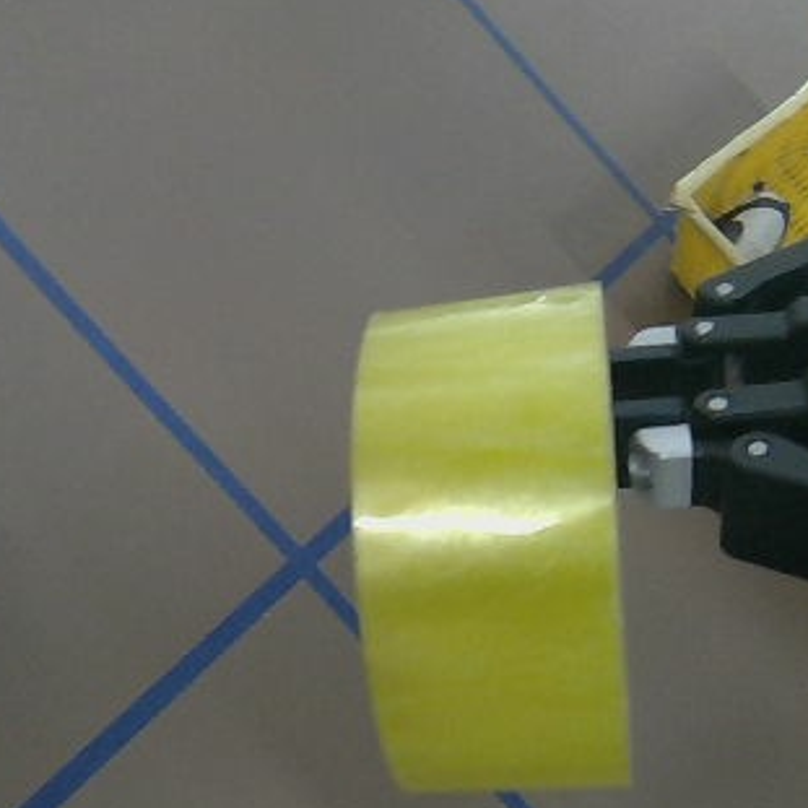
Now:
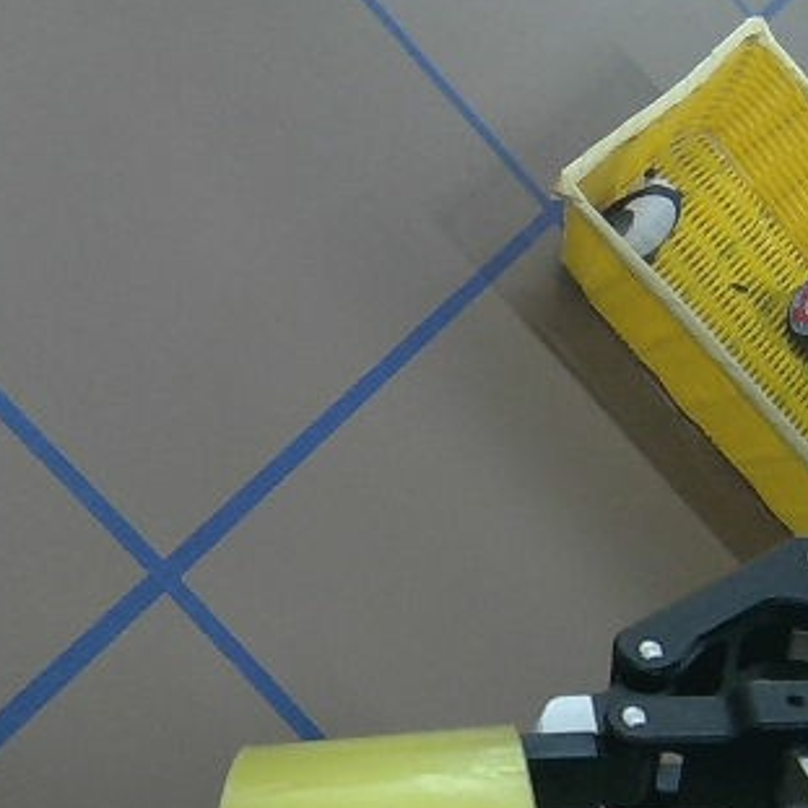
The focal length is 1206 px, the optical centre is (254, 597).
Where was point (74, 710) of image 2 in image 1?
[225, 682]
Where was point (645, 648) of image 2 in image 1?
moved
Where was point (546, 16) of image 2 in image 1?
[655, 37]
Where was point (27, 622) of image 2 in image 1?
[182, 600]
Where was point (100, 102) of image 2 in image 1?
[241, 122]
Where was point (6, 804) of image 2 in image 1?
[166, 765]
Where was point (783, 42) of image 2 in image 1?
out of view
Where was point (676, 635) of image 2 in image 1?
moved
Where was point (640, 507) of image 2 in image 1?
hidden
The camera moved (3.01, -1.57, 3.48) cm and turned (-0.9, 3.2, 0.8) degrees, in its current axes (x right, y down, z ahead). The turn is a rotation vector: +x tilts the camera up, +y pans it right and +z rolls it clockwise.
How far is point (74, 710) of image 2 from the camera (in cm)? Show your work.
Same point in image 1: (225, 682)
Lens distortion: small
With the camera's turn undone = (225, 682) rotated by (0.9, -3.2, -0.8) degrees = (159, 664)
Disparity in x = 159 - 74 = 85 px
Pixels from centre = 159 - 254 = -95 px
Depth = (focal length × move right - pixels from centre × move ahead) / disparity = (1206 × 3.01 - (-95) × 3.48) / 85 = (3630.06 - (-330.6)) / 85 = 3960.66 / 85 = 46.6 cm
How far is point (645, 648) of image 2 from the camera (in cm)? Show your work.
Same point in image 1: it moved, so can't triangulate
Estimated depth ≈ 25.0 cm
